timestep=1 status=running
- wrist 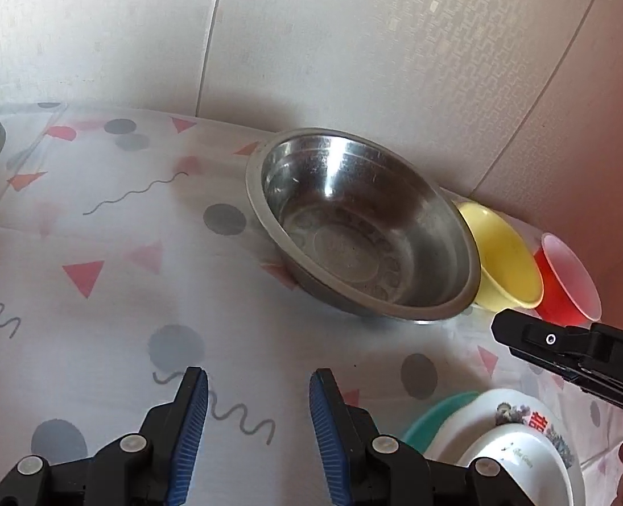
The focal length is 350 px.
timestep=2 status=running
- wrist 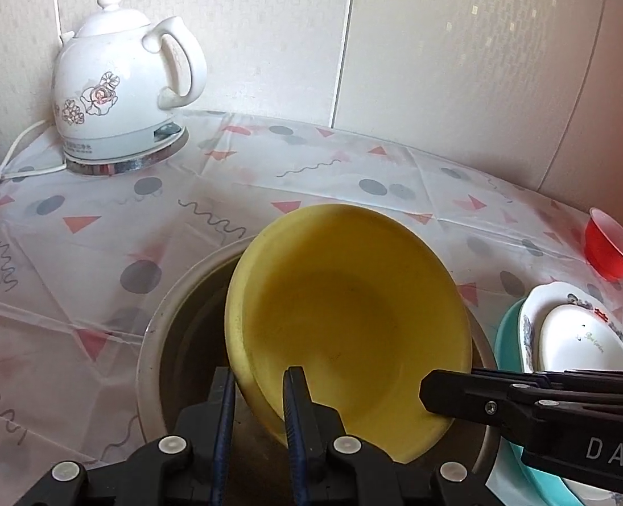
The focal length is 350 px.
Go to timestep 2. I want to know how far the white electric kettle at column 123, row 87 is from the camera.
26.7 cm
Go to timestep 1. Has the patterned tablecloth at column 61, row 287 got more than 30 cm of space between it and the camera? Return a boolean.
false
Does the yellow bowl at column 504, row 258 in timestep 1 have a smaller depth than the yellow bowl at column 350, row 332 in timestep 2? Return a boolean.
false
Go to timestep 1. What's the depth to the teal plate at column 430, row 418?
18.1 cm
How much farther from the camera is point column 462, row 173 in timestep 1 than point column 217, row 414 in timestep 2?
36.1 cm
